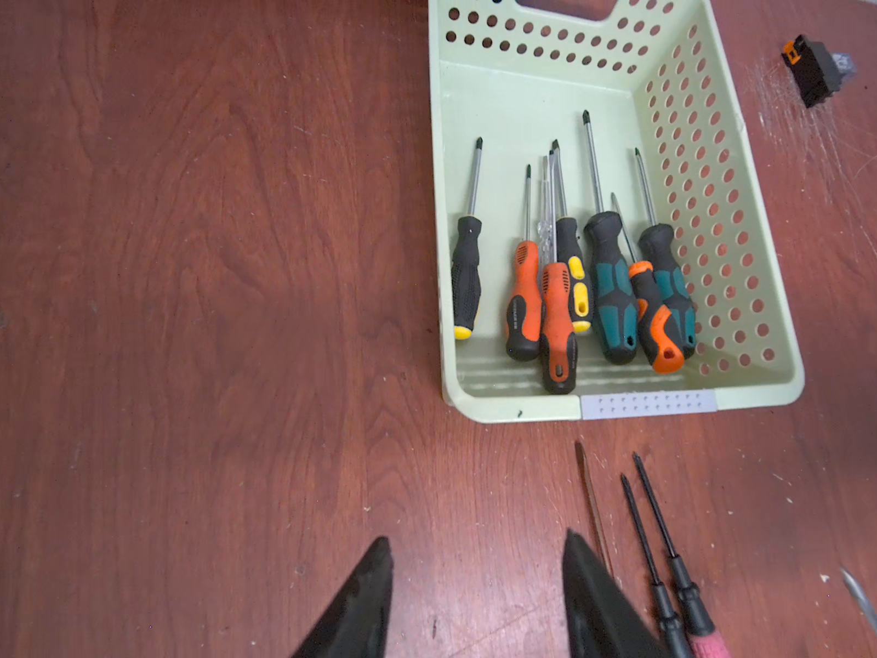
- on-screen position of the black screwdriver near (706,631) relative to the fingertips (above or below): below
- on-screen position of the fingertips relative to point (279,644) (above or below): above
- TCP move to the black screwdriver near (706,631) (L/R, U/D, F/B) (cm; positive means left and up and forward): (-14.1, -17.4, 6.5)
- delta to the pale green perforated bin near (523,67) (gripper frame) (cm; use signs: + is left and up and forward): (-3.6, 13.8, 32.7)
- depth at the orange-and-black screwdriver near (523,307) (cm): 25.2
